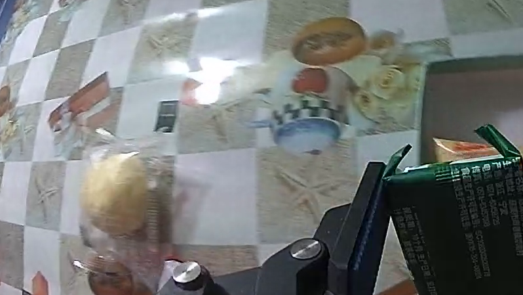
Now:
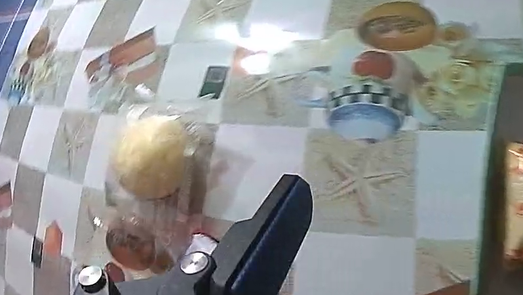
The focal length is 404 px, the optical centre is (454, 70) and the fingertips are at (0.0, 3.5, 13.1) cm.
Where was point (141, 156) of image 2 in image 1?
[108, 195]
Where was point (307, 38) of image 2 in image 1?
[248, 63]
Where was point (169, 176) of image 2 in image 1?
[136, 211]
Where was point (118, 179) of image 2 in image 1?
[91, 220]
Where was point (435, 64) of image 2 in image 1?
[366, 72]
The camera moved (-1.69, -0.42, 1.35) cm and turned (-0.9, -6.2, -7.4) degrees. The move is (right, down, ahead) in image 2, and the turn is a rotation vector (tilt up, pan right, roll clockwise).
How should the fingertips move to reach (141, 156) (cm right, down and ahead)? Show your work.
Match in image 1: (108, 195)
Lens distortion: too large to triangulate
Estimated depth: about 18.0 cm
Right of the camera: about -18.4 cm
Down from the camera: about 5.1 cm
Offset = (right, down, depth) - fingertips = (-18.4, 5.1, 18.0) - (0.0, 3.5, 13.1) = (-18.4, 1.6, 4.9) cm
Would the fingertips close on that exact spot? no
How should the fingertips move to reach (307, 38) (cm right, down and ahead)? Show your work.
Match in image 1: (248, 63)
Lens distortion: too large to triangulate
Estimated depth: about 26.3 cm
Right of the camera: about -10.1 cm
Down from the camera: about -2.2 cm
Offset = (right, down, depth) - fingertips = (-10.1, -2.2, 26.3) - (0.0, 3.5, 13.1) = (-10.1, -5.7, 13.2) cm
Would the fingertips close on that exact spot? no
